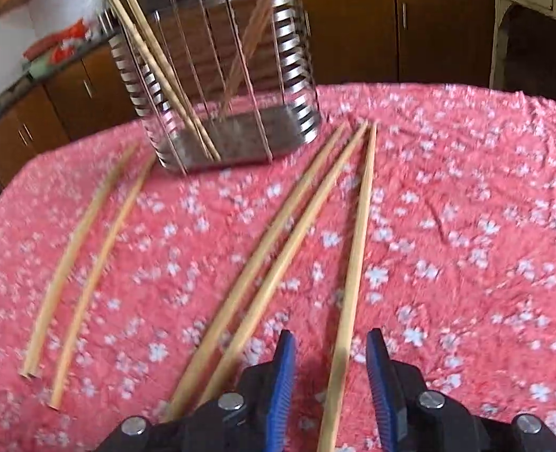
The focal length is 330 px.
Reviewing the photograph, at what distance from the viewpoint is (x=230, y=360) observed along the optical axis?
136 millimetres

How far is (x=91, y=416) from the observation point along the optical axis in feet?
0.43

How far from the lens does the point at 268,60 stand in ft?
0.65

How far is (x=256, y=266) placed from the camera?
0.17 m

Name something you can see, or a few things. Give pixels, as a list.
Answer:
- metal wire utensil holder (226,73)

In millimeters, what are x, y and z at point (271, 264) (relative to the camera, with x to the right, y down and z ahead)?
(-3, 20, 172)

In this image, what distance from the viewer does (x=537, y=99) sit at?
258 mm

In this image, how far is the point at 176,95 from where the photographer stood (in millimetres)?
225

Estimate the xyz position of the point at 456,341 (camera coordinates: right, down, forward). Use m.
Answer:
(0.075, 0.049, 0.118)

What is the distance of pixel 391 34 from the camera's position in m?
1.05

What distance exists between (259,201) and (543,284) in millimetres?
176

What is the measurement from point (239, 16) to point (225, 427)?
213mm

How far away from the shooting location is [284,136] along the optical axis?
23.4 cm

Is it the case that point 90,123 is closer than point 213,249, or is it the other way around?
point 213,249

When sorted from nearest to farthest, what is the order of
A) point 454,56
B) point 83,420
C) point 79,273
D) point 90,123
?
point 83,420 → point 79,273 → point 454,56 → point 90,123

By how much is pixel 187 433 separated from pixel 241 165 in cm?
20.9

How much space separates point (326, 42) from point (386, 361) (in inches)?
51.49

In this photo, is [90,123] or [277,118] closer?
[277,118]
